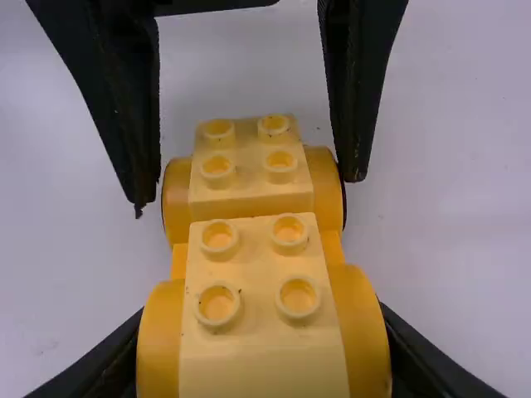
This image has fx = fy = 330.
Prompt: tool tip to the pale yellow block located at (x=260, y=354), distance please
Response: 30 millimeters from the fingertips.

